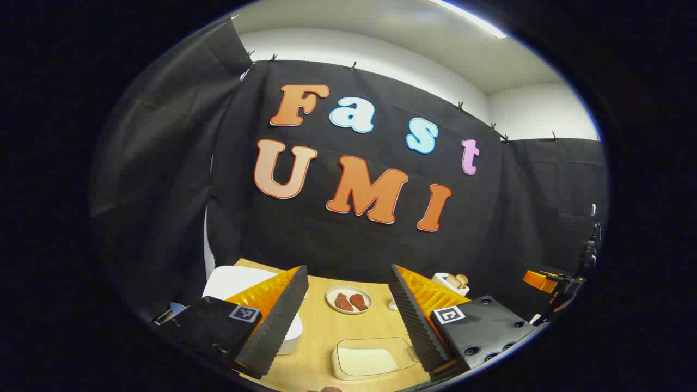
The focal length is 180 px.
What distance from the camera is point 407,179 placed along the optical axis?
85.8 centimetres

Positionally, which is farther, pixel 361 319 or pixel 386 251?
pixel 386 251

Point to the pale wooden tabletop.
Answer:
(321, 332)

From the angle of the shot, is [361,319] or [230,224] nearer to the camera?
[361,319]

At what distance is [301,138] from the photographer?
0.821 meters

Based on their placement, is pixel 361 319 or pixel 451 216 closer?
pixel 361 319

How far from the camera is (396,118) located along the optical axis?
33.17 inches

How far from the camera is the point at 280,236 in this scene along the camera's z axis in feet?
2.742

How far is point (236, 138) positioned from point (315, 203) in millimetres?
633

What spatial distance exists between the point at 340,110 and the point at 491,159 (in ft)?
3.380

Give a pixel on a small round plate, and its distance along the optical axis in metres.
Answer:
(349, 299), 0.658 metres

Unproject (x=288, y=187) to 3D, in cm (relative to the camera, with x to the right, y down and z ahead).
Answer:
(-28.9, -6.4, 82.9)

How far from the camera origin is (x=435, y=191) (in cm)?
86.8

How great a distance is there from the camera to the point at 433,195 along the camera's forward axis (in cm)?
86.9

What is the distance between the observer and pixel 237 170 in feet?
2.669

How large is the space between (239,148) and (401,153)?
0.891m

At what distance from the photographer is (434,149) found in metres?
0.856

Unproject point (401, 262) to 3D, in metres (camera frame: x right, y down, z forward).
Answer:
(0.304, 0.408, 0.879)

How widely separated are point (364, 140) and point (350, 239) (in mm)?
572
